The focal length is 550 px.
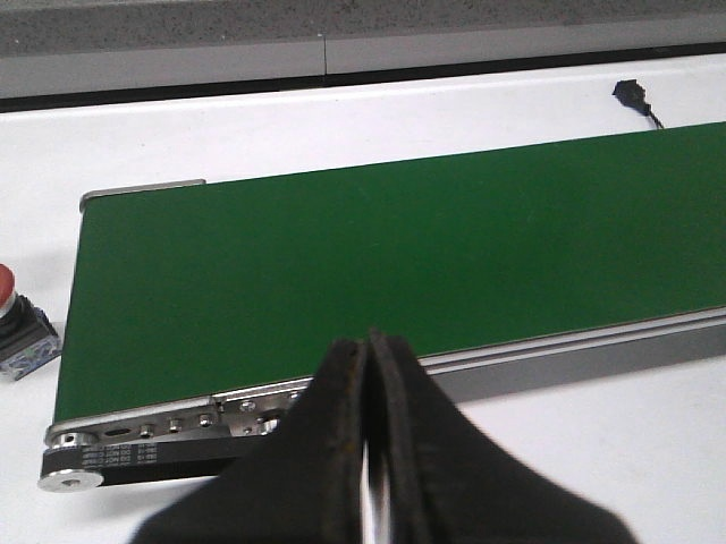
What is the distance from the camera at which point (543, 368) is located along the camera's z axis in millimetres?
348

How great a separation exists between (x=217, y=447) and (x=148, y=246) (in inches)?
5.04

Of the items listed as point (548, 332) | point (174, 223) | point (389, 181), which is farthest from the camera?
point (389, 181)

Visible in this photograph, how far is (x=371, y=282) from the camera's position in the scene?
324 mm

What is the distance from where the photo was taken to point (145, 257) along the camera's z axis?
330 millimetres

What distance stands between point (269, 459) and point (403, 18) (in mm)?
487

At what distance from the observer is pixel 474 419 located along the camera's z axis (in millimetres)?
345

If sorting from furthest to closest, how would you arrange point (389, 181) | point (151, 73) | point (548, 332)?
point (151, 73)
point (389, 181)
point (548, 332)

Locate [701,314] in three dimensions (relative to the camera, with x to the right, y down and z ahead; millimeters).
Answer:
(193, 39, 321)

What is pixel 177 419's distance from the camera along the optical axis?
0.278m

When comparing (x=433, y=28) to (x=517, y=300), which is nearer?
(x=517, y=300)

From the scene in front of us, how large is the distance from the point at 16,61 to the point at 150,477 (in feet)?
1.261

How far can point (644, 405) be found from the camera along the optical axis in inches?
13.98

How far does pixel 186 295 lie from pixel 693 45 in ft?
1.915

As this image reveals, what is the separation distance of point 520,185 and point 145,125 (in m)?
0.331

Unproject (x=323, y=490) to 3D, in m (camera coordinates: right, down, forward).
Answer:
(-0.004, 0.027, 0.063)

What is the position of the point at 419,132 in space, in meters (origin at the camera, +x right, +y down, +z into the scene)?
(0.050, -0.105, 0.509)

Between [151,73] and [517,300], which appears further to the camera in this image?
[151,73]

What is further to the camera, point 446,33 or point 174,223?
point 446,33

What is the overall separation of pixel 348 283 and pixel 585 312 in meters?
0.135

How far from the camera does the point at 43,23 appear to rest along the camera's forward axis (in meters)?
0.448

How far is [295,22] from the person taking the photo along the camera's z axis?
0.484 metres

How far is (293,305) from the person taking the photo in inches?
12.32
